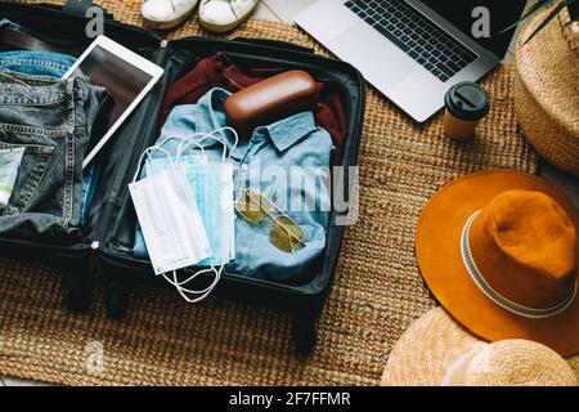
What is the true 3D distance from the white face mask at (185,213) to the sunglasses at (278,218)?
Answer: approximately 0.16 m
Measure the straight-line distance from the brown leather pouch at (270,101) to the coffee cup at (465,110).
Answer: approximately 0.38 m
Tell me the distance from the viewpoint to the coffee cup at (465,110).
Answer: approximately 2.00 m
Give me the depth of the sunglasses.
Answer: approximately 1.82 m
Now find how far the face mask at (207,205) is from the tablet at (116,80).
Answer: approximately 0.31 m
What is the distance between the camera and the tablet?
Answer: approximately 1.95 m
